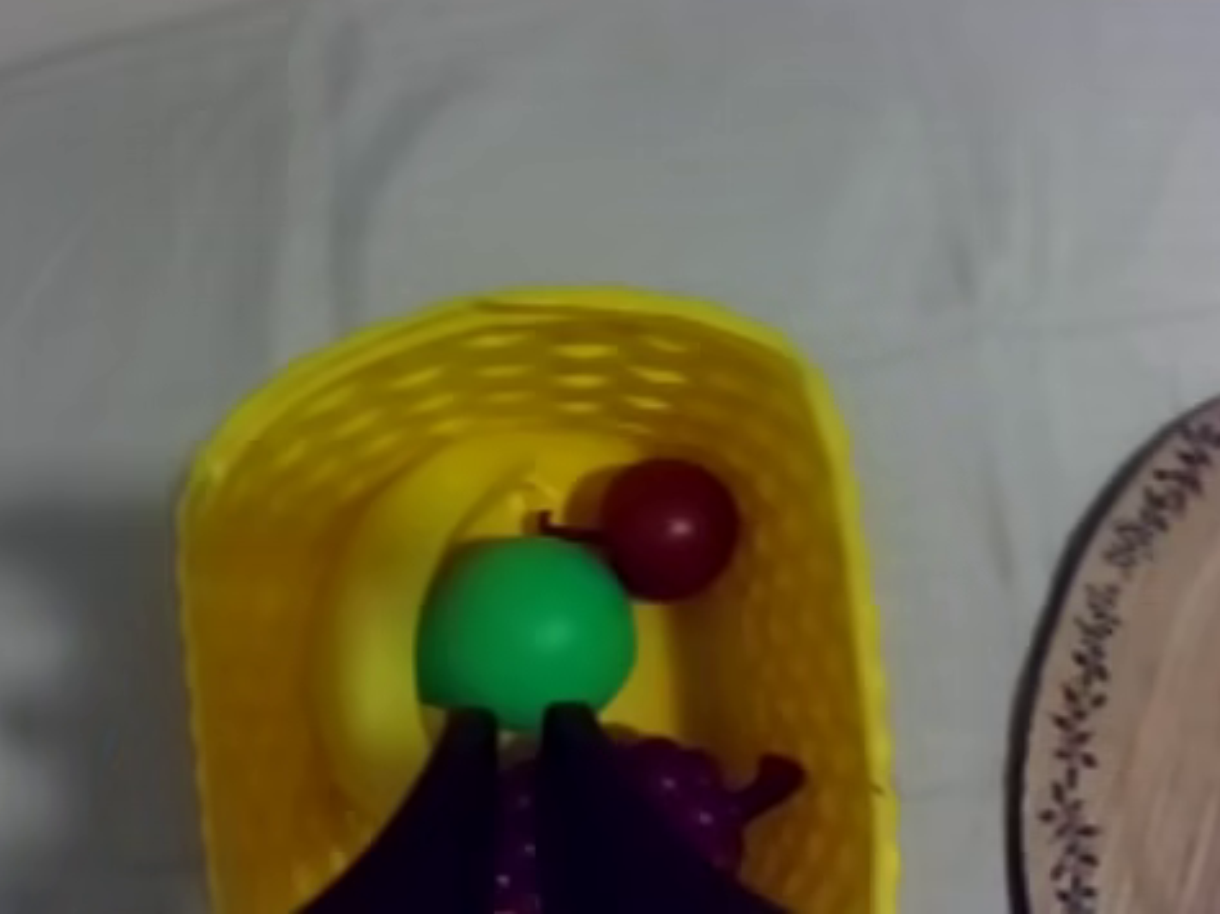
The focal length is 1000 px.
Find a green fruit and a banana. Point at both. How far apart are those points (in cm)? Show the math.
Green fruit: at (526, 639), depth ≈ 30.6 cm
Banana: at (418, 516), depth ≈ 33.5 cm
Offset across the image ≈ 5.1 cm
Depth offset = 33.5 − 30.6 = 2.9 cm
Straight-line distance = √(offset across the image² + depth offset²) = √(5.1² + 2.9²) = 5.9 cm
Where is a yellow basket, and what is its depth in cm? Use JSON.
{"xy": [624, 372], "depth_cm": 31.0}
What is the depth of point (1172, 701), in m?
0.321
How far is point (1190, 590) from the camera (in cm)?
32.7
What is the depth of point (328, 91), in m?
0.435
